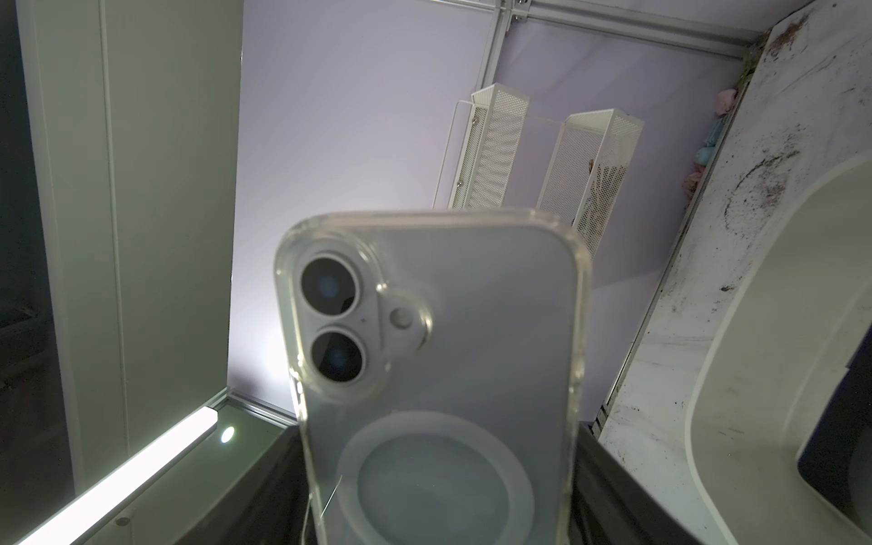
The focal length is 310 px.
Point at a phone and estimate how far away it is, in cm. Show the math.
Pixel: (383, 354)
Endpoints: (293, 377), (582, 377)
Apparent size = 582 − 293 = 289 px
Real size ≈ 7.9 cm
Depth = focal length × real size ÷ apparent size = 310 × 7.9 ÷ 289 = 8.5 cm
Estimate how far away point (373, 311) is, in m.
0.079
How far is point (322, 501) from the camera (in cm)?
9.0
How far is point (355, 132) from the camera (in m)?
0.670
